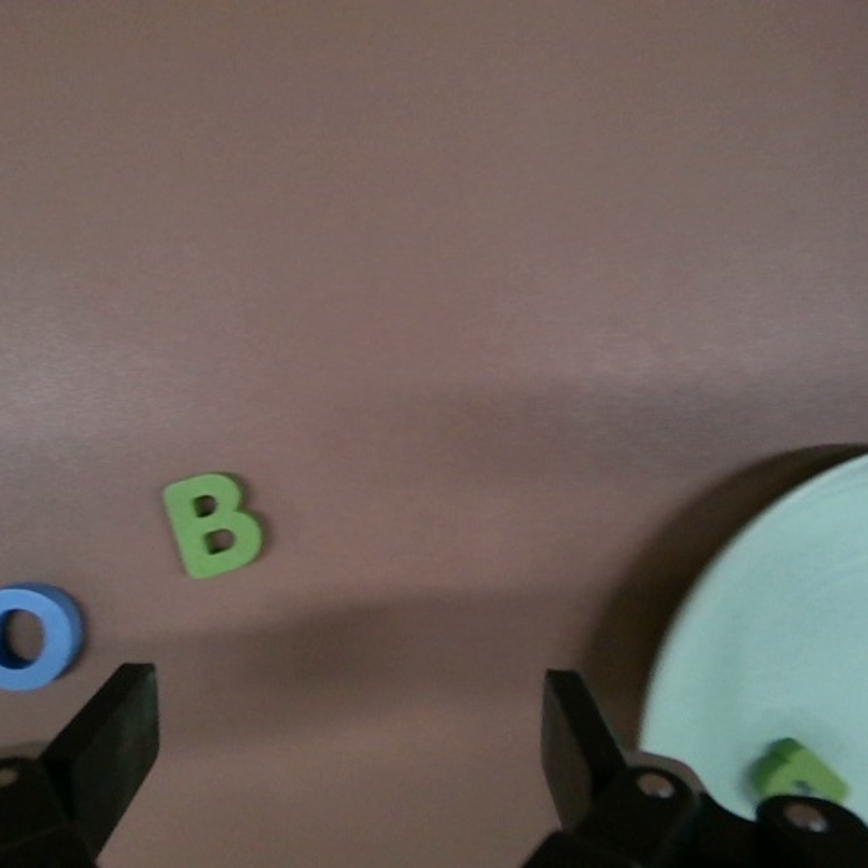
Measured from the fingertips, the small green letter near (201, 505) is 9 centimeters away.
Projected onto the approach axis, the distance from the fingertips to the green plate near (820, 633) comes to 7 centimeters.
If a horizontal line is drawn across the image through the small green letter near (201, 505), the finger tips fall below it.
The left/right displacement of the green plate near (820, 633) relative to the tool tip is 15 centimeters to the right.
